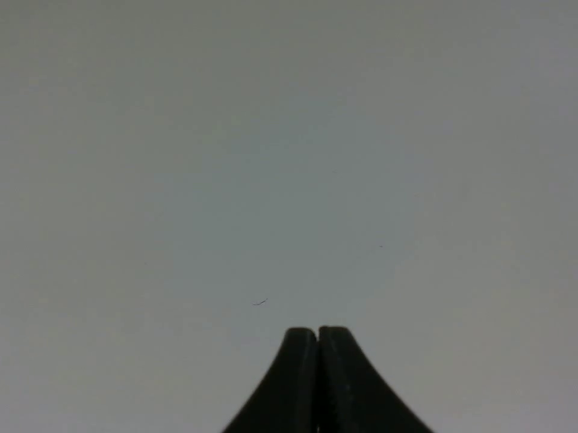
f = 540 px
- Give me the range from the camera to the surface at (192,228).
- Approximately 13.1 in.
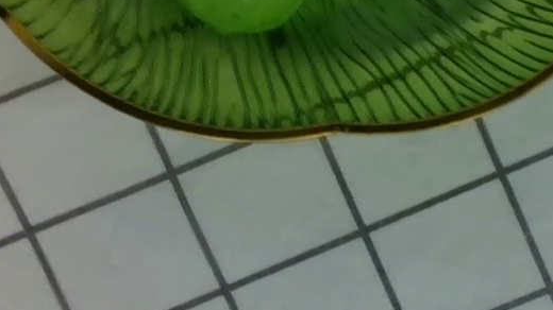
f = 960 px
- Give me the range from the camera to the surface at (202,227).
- Approximately 11.9 in.
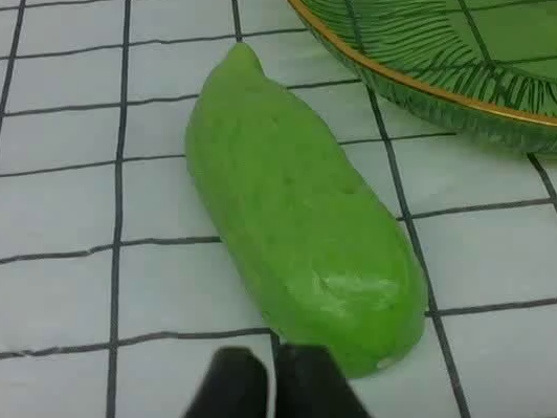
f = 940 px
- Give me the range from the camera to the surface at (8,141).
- Approximately 14.0 in.
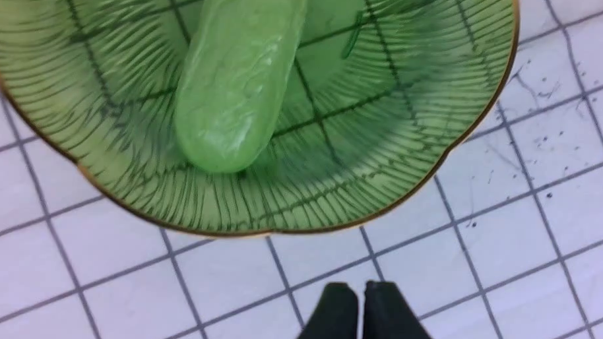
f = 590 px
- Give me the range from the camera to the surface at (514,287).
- Approximately 12.5 in.
